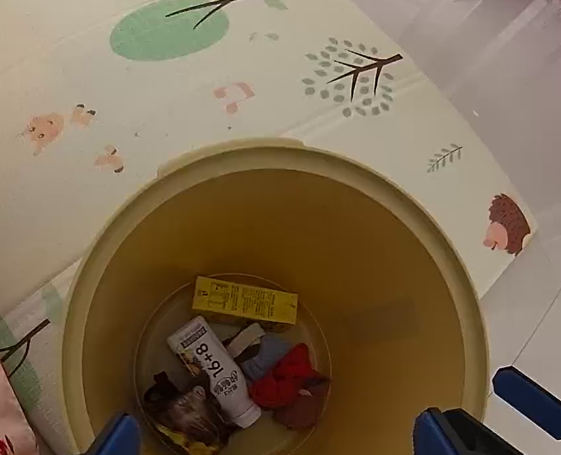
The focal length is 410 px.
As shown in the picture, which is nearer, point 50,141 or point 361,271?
point 361,271

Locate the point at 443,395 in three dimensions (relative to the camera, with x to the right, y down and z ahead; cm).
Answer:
(12.8, 12.5, 28.0)

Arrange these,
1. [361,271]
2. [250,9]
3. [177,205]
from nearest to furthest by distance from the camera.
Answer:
[177,205], [361,271], [250,9]

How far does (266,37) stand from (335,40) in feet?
0.451

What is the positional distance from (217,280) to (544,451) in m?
0.668

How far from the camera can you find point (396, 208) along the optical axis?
28.9 cm

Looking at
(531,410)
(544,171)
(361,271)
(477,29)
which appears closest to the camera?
(531,410)

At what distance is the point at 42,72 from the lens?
21.34 inches

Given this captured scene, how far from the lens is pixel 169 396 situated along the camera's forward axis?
411mm

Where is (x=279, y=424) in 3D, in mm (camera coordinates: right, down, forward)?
(-1, 230, 443)

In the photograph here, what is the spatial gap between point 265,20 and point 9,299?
24.49 inches

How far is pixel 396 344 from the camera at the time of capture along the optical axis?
35.3 centimetres

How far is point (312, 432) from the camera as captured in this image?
0.439m

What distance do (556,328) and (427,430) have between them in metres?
0.776

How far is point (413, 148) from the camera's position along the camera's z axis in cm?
68.0

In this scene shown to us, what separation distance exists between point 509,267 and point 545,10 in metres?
1.372

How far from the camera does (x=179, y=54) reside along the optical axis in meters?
0.617

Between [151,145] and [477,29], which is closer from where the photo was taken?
[151,145]

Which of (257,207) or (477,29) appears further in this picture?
(477,29)

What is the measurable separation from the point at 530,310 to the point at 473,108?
436 mm

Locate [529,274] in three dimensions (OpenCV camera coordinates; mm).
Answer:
(476, 68, 682)

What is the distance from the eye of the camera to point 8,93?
0.514 m

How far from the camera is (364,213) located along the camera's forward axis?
1.007ft
